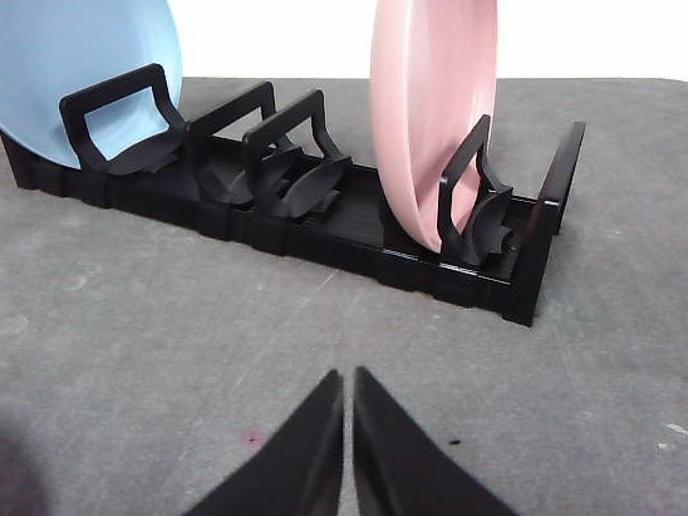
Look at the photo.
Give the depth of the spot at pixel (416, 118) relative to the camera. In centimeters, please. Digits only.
34.3
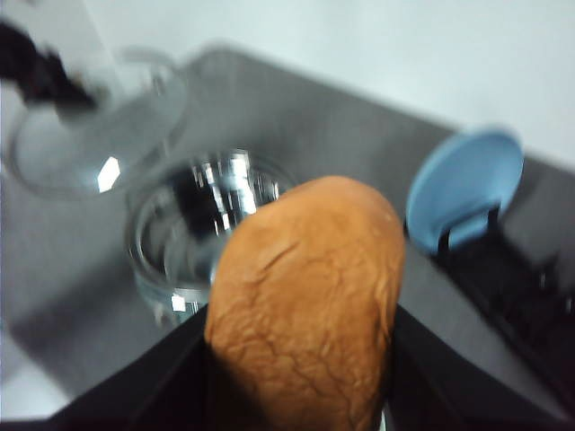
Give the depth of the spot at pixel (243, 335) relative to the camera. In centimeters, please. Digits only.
8.5
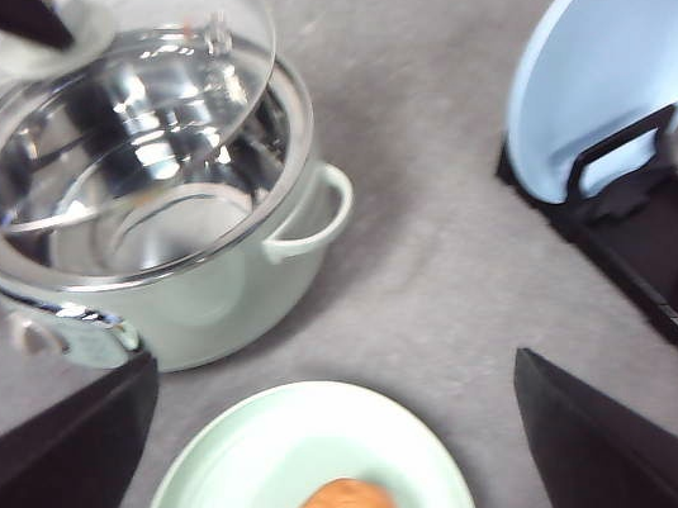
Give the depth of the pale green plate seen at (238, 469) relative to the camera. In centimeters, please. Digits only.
38.7
